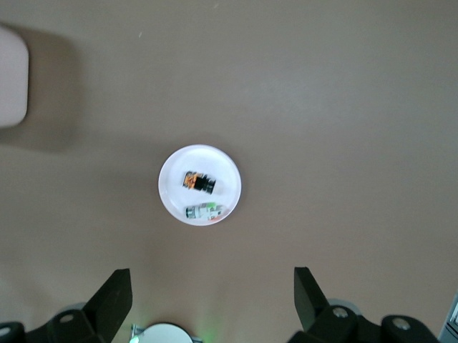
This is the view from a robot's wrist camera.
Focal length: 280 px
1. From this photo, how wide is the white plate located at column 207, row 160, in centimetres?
about 18.3 centimetres
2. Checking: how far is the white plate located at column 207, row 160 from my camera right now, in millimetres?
about 613 millimetres
